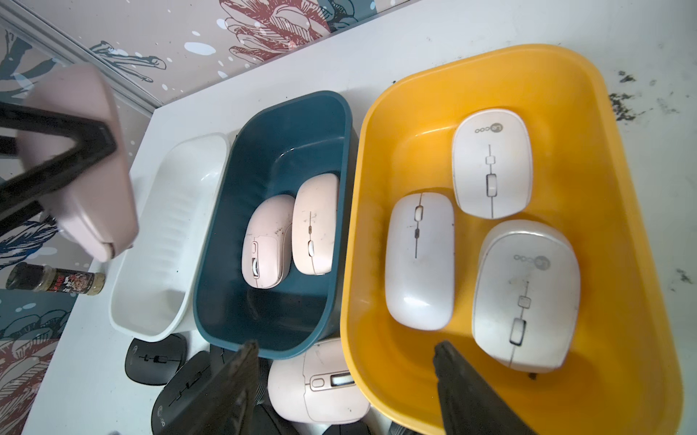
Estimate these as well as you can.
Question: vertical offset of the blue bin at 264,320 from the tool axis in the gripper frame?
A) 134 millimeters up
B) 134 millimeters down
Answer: B)

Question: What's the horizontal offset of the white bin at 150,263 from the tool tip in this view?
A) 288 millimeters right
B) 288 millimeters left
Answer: B)

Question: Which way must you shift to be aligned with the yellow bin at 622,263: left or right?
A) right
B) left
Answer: A)

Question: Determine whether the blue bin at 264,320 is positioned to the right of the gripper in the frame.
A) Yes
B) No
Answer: B)

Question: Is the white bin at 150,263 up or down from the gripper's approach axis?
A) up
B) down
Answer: B)

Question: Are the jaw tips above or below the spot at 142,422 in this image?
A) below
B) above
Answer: B)

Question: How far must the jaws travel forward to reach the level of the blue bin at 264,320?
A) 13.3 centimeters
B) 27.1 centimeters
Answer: A)

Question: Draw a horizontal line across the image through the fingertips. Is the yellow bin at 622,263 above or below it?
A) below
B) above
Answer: B)

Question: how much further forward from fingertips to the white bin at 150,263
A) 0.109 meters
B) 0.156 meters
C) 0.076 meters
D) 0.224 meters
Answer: D)

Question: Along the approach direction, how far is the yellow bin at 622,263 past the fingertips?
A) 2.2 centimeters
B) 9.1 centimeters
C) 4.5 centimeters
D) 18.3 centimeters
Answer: C)

